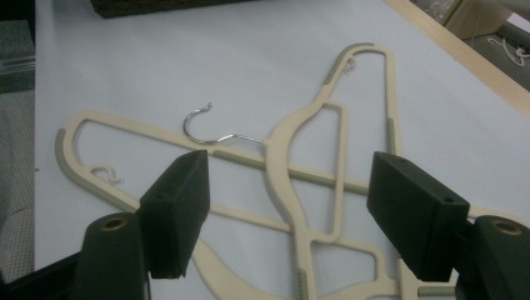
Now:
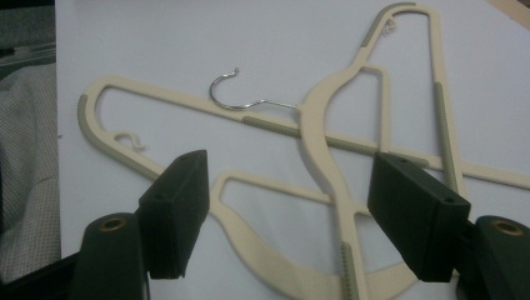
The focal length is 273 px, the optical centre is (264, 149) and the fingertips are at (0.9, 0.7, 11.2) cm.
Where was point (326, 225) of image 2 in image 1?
[286, 252]
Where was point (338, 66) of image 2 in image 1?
[302, 103]
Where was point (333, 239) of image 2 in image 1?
[291, 265]
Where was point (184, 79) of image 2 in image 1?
[159, 114]
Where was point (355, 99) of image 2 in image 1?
[317, 133]
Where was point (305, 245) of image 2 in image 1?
[266, 272]
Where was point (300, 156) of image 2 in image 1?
[265, 188]
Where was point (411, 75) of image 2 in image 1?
[368, 111]
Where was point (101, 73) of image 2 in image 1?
[80, 107]
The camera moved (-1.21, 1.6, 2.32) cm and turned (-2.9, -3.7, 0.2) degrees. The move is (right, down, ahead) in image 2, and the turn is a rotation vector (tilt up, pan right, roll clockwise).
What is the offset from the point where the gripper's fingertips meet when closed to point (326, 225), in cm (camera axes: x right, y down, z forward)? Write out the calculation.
Same point in image 1: (286, 252)
Lens distortion: small
With the camera's turn undone = (286, 252) rotated by (2.9, 3.7, -0.2) degrees = (304, 237)
Disparity in x = 304 − 326 = -22 px
Pixels from centre = 304 − 264 = 40 px
Depth = (focal length × move right − pixels from centre × move ahead) ÷ disparity = (273 × (-1.21) − 40 × 2.32) ÷ (-22) = (-330.33 − 92.8) ÷ (-22) = -423.13 ÷ (-22) = 19.2 cm
Right of the camera = (x − centre x) × depth ÷ focal length = (326 − 264) × 19.2 ÷ 273 = 4.4 cm
Down from the camera = (y − centre y) × depth ÷ focal length = (225 − 149) × 19.2 ÷ 273 = 5.3 cm
Offset = (right, down, depth) − fingertips = (4.4, 5.3, 19.2) − (0.9, 0.7, 11.2) = (3.5, 4.6, 8.0) cm
Would the fingertips close on that exact spot? no
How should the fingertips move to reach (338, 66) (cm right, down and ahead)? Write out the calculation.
Same point in image 1: (302, 103)
Lens distortion: small
With the camera's turn undone = (302, 103) rotated by (2.9, 3.7, -0.2) degrees = (320, 88)
Disparity in y = 88 − 66 = 22 px
Pixels from centre = 88 − 149 = -61 px
Depth = (focal length × move down − pixels from centre × move ahead) ÷ disparity = (273 × 1.6 − (-61) × 2.32) ÷ 22 = (436.8 − (-141.52)) ÷ 22 = 578.32 ÷ 22 = 26.3 cm
Right of the camera = (x − centre x) × depth ÷ focal length = (338 − 264) × 26.3 ÷ 273 = 7.1 cm
Down from the camera = (y − centre y) × depth ÷ focal length = (66 − 149) × 26.3 ÷ 273 = -8.0 cm
Offset = (right, down, depth) − fingertips = (7.1, -8.0, 26.3) − (0.9, 0.7, 11.2) = (6.2, -8.7, 15.1) cm
Would the fingertips close on that exact spot? no
